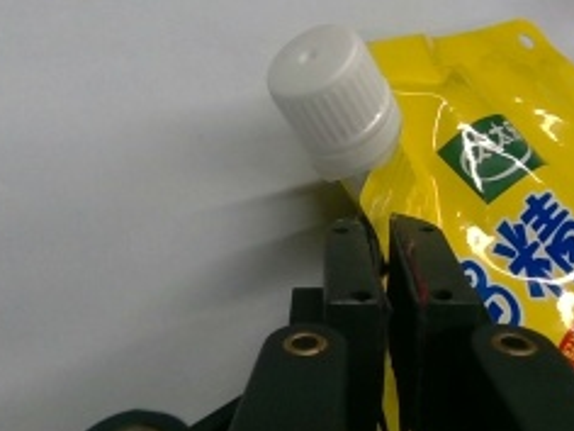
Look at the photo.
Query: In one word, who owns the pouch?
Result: Unknown
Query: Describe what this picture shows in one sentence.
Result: A black gripper is closed around the edge of a shiny yellow pouch with a white screw cap, lying on a plain pale surface.
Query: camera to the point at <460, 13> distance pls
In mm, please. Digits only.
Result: 194
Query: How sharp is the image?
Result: Slightly soft and grainy
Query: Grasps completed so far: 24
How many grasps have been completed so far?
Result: 24 grasps
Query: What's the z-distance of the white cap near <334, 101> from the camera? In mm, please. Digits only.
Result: 89
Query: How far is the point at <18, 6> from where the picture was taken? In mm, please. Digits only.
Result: 130
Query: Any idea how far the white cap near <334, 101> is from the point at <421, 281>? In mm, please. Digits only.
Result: 33
